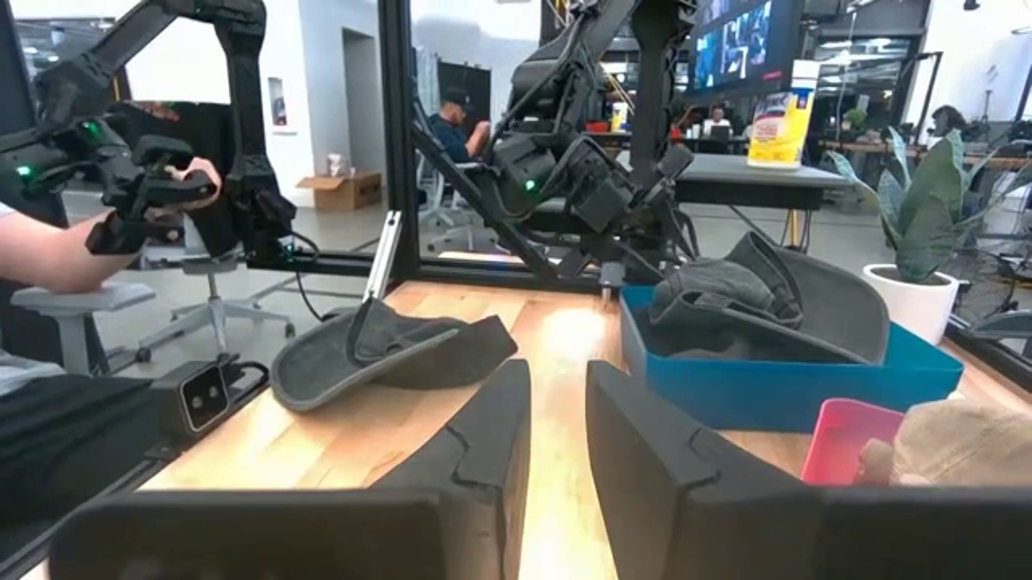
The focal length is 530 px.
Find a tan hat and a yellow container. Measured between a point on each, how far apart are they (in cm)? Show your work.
Tan hat: at (961, 445), depth ≈ 28.4 cm
Yellow container: at (779, 118), depth ≈ 105.0 cm
Difference across the image ≈ 52.7 cm
Depth difference = 105.0 − 28.4 = 76.6 cm
Distance = √(difference across the image² + depth difference²) = √(52.7² + 76.6²) = 93.0 cm
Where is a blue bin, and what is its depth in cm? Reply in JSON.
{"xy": [739, 395], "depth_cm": 42.4}
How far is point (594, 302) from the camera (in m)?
0.735
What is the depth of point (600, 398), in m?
0.094
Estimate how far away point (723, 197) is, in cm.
100.0
